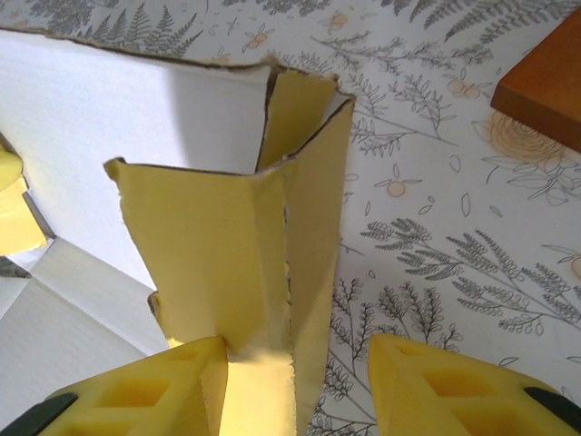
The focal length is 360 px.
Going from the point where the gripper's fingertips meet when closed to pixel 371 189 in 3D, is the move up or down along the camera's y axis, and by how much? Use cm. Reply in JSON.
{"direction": "up", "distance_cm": 5.1}

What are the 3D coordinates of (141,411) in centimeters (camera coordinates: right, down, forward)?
(-2.6, 3.2, 5.9)

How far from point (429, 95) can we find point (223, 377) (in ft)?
0.633

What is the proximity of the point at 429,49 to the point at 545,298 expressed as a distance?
16.3cm

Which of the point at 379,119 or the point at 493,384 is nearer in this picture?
the point at 493,384

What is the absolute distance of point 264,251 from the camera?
70 millimetres

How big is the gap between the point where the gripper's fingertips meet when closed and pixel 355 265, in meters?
0.090

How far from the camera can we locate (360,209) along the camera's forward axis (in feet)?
0.622

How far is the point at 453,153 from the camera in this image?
19.1cm

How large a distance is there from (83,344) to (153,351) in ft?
0.148

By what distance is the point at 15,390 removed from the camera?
0.193 meters

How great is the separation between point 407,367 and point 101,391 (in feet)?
0.193

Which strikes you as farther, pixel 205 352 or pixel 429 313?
pixel 429 313

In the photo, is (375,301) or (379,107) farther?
(379,107)

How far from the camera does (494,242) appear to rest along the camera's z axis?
0.543 feet

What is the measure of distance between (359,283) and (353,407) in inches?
2.13

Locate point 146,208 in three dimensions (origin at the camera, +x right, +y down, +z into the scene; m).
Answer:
(-0.032, -0.002, 0.076)

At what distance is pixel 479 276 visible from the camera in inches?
6.32

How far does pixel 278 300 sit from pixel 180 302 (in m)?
0.029

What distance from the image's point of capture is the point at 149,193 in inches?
2.88

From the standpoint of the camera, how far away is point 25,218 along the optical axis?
0.705 ft

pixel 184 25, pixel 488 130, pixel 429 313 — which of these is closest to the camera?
pixel 429 313

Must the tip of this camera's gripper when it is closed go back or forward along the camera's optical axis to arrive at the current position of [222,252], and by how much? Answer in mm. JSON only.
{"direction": "back", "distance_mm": 19}

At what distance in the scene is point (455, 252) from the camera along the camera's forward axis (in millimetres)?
168

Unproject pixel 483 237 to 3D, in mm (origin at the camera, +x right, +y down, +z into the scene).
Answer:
(91, 9, 168)

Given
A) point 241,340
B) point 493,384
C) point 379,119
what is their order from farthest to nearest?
point 379,119 > point 241,340 > point 493,384

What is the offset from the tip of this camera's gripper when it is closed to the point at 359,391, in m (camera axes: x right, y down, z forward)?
(0.028, 0.040, 0.059)
